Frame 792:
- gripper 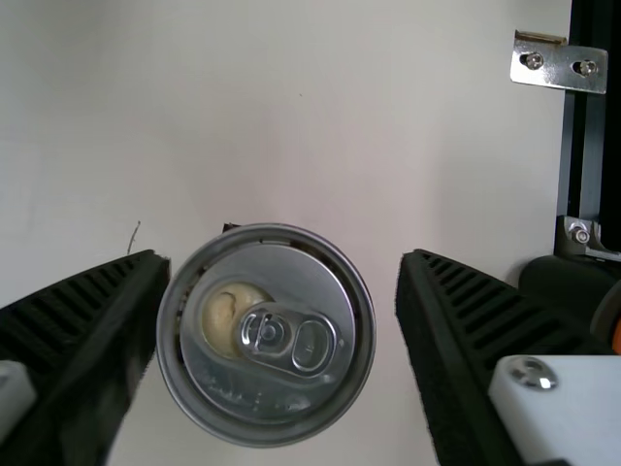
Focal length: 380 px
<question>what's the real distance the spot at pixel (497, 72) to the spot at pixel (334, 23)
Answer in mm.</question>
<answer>roughly 118 millimeters</answer>
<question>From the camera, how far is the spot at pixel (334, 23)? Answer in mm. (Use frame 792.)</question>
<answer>roughly 259 millimeters</answer>
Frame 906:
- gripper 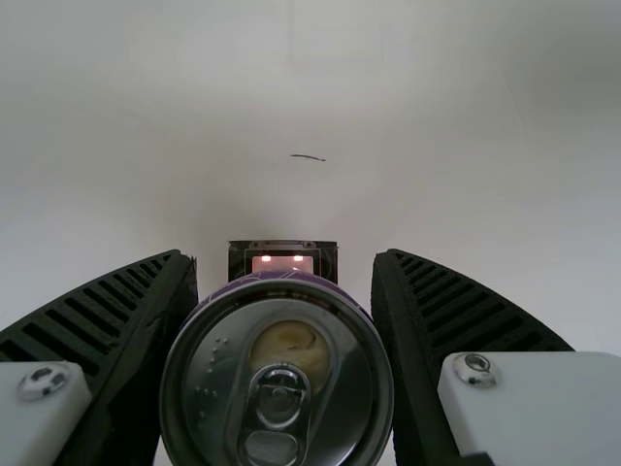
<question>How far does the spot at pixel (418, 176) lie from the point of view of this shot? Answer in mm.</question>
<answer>roughly 255 millimeters</answer>
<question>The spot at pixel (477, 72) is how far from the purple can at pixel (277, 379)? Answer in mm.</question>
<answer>roughly 260 millimeters</answer>
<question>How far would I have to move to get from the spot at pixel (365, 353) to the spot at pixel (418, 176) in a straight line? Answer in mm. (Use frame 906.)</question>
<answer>roughly 184 millimeters</answer>
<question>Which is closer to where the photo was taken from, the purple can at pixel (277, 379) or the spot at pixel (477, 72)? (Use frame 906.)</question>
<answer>the purple can at pixel (277, 379)</answer>
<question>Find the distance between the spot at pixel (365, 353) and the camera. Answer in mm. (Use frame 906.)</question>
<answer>roughly 94 millimeters</answer>
